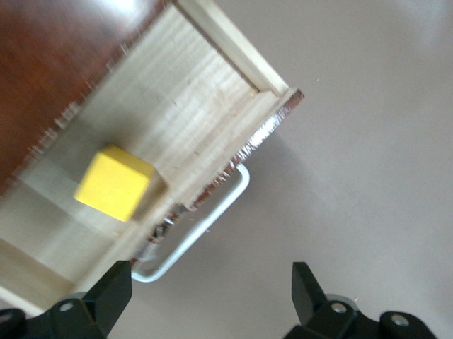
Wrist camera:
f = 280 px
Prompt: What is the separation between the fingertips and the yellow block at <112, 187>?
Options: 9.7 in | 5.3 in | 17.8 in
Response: 5.3 in

